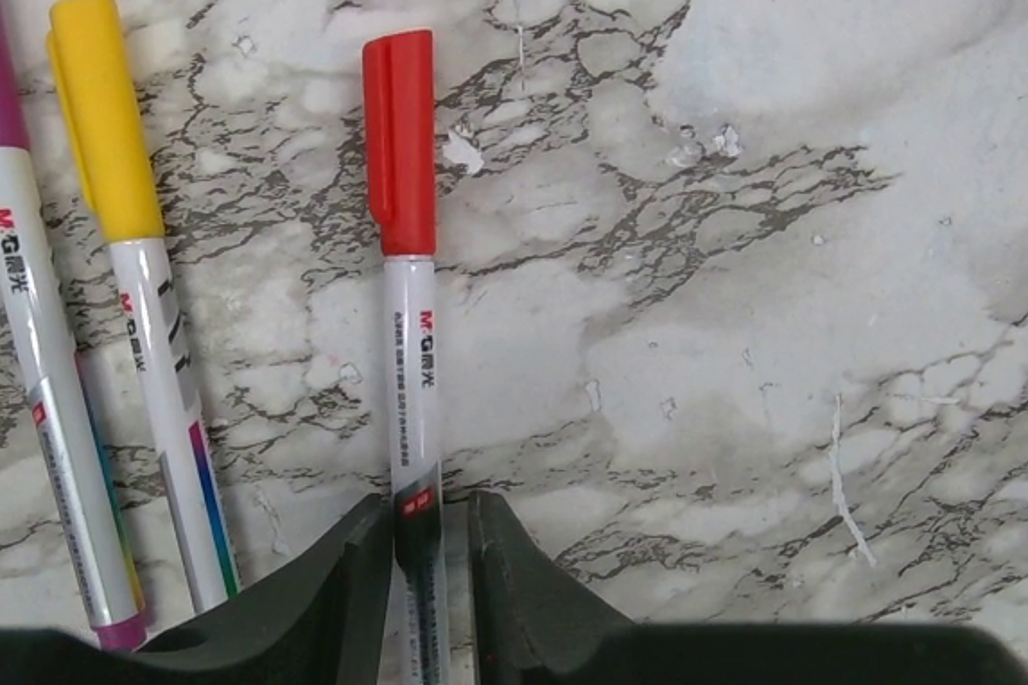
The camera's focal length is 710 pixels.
The real-world length of the red cap at (x=397, y=61) comes to approximately 4cm.
